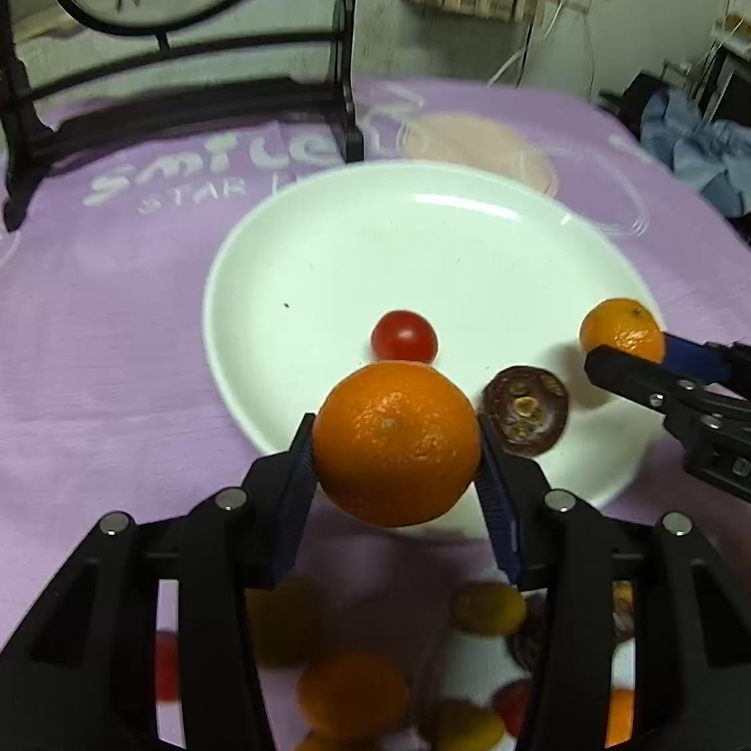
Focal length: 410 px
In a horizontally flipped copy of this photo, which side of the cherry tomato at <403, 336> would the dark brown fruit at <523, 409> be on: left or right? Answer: Left
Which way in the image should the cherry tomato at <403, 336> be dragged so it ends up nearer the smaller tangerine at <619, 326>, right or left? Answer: Right
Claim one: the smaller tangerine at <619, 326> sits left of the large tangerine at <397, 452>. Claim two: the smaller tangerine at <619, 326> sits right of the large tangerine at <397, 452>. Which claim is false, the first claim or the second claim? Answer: The first claim
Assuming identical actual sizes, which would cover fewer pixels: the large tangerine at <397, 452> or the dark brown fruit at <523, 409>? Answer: The dark brown fruit
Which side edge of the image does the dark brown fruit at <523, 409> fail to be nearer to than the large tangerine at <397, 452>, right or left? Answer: Left
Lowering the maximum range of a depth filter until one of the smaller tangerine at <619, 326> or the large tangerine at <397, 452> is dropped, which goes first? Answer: The smaller tangerine
